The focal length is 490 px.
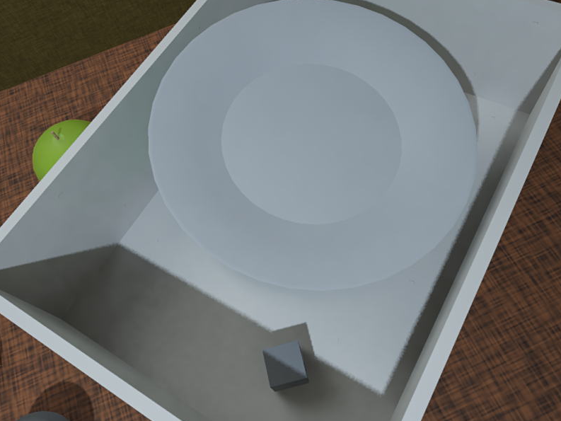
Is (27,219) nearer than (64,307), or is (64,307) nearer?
(27,219)

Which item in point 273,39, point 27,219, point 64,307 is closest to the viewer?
point 27,219

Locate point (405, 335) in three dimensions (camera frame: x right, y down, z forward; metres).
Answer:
(0.101, 0.100, 0.391)

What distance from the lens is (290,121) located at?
0.381m

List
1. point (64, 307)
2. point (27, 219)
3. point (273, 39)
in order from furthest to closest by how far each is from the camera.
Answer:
1. point (64, 307)
2. point (273, 39)
3. point (27, 219)

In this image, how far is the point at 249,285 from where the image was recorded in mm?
426

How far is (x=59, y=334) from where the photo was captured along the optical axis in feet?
1.022

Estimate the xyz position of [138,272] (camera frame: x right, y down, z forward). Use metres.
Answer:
(-0.129, 0.057, 0.444)

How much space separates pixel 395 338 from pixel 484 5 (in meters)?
0.282

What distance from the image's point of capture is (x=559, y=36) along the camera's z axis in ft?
1.275

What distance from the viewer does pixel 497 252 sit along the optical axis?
1.364ft

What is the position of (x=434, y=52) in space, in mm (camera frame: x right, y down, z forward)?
(122, -125, 388)

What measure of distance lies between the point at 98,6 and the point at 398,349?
0.769 metres

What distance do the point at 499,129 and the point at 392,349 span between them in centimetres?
23.7

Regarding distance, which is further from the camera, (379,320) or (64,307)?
(64,307)

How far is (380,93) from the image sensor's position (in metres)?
0.393

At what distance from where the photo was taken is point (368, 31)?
39.9 centimetres

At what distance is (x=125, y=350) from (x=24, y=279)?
101 mm

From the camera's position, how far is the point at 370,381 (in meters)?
0.379

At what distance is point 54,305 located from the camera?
1.366ft

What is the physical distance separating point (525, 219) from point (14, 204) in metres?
0.492

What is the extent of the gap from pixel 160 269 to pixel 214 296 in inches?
2.28

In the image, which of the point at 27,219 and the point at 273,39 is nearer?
the point at 27,219
